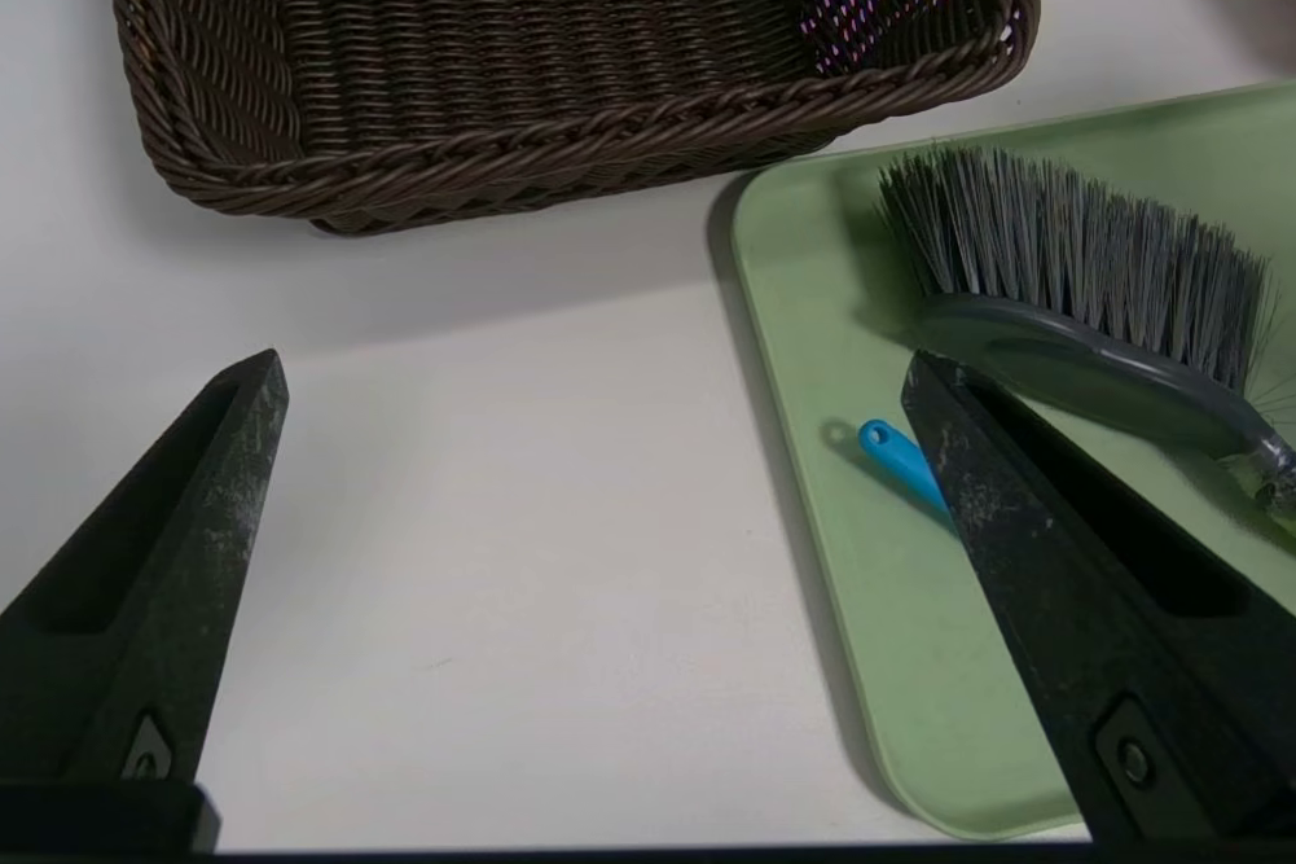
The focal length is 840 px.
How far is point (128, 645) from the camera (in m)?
0.071
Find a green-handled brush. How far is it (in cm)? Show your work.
Position in the image: (1095, 295)
Endpoints: (1098, 420), (1202, 222)
Size in pixels = sqrt((1202 - 1098)**2 + (420 - 222)**2) = 224 px
Actual size ~ 8.2 cm
Distance = focal length * actual size / size in pixels = 840 * 8.2 / 224 = 30.7 cm
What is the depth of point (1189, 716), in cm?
7.0
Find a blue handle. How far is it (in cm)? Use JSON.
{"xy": [888, 447], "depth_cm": 31.3}
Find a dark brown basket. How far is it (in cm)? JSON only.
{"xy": [394, 78], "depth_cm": 36.7}
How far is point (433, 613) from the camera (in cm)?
31.5
